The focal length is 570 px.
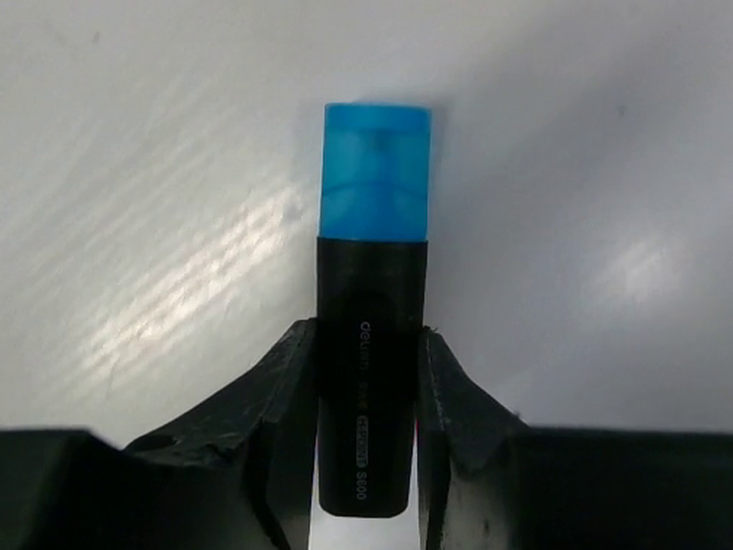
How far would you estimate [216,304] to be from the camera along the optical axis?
0.536 feet

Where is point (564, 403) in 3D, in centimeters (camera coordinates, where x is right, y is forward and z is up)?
(5.9, 16.6, -3.8)

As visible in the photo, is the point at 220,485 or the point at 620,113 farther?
the point at 620,113

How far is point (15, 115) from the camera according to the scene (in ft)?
0.516

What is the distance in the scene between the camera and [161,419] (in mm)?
168

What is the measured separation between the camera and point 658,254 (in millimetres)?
160

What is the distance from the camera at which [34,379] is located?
167 millimetres

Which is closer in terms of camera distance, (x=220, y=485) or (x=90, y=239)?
(x=220, y=485)

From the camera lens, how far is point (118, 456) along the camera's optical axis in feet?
0.137

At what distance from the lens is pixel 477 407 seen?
9.1 cm

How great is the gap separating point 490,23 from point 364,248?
73 millimetres

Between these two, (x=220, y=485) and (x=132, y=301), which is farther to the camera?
(x=132, y=301)

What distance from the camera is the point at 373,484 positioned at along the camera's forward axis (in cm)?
14.3

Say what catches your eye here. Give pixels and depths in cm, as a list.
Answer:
- short highlighter [374, 236]: 13.4 cm

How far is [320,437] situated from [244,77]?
0.320ft

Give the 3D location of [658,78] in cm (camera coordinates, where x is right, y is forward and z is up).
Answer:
(8.1, 15.3, 5.4)

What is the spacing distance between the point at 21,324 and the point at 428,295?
116mm

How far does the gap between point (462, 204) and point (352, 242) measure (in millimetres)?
40
